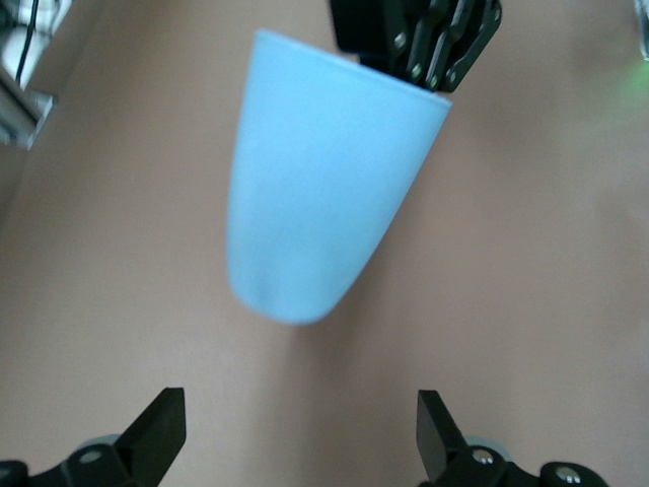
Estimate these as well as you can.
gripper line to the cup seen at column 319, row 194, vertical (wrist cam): Up by 3.4 inches
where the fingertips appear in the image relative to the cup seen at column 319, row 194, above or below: Below
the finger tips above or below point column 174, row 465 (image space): Above
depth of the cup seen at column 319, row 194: 7.4 inches
